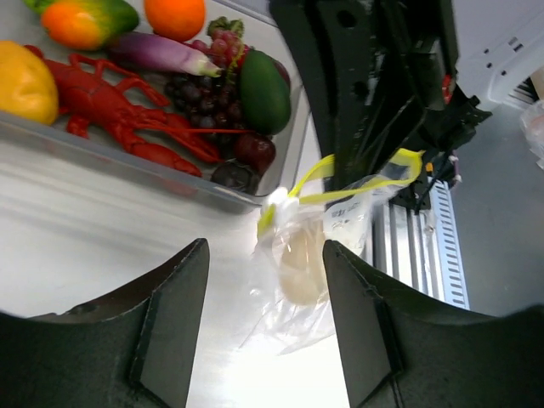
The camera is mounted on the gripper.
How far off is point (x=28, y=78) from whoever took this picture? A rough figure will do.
Looks like 12 in.
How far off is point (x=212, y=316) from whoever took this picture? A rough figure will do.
Looks like 14 in.
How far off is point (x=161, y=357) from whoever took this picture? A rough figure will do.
Looks like 3 in.
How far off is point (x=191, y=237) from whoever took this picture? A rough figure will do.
Looks like 15 in.
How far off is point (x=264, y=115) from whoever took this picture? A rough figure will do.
Looks like 15 in.
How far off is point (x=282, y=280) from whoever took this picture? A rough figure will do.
Looks like 7 in.
